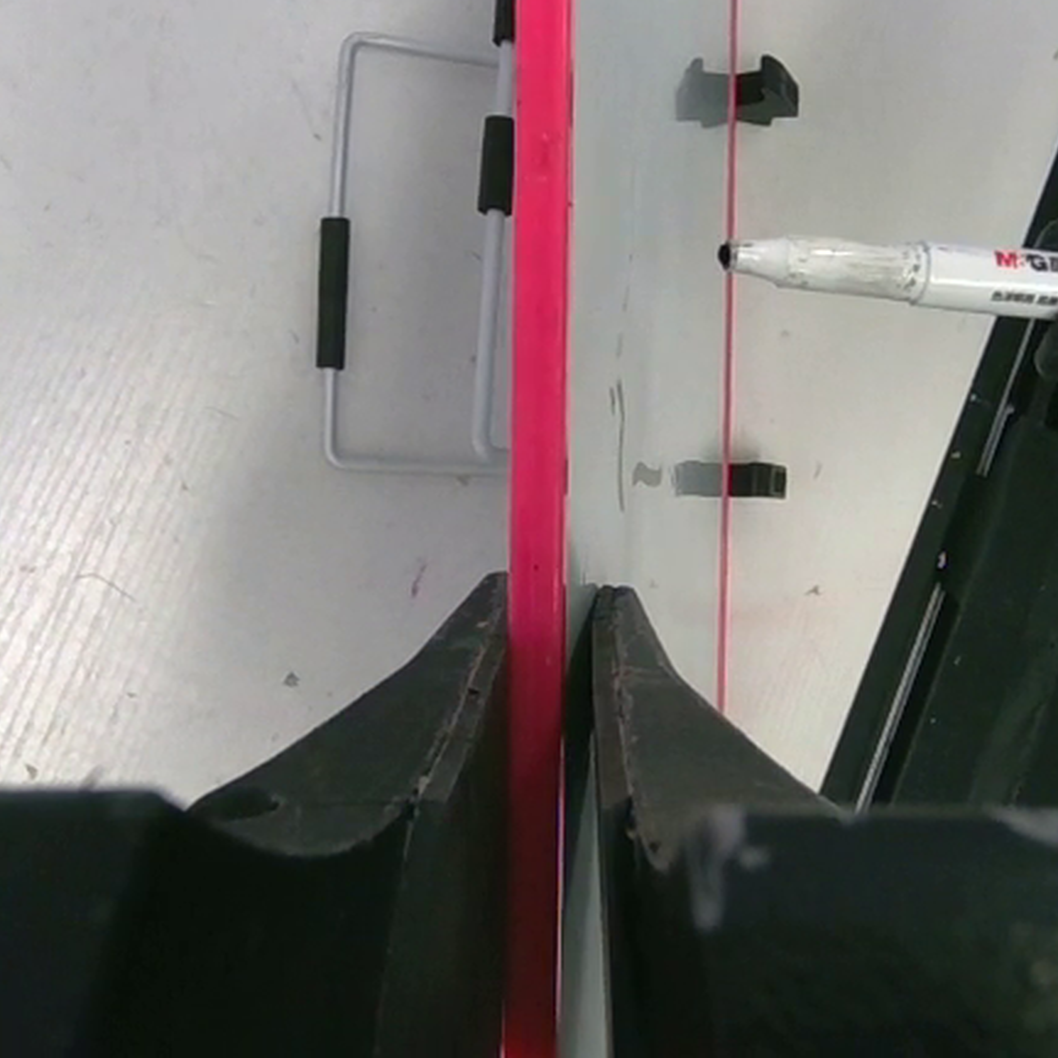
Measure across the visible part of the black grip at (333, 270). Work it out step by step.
Physical span: about 5.3 cm
Endpoints: (330, 368), (335, 217)
Span in pixels = sqrt((335 - 330)^2 + (368 - 217)^2) = 151 px
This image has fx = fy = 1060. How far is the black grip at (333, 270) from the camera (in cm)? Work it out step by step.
Distance = focal length * physical span / span in pixels = 1060 * 5.3 / 151 = 37.2 cm
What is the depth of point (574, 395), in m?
0.123
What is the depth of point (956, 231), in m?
0.465
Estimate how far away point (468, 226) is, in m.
0.390
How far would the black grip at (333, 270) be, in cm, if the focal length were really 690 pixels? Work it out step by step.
Distance = focal length * physical span / span in pixels = 690 * 5.3 / 151 = 24.2 cm
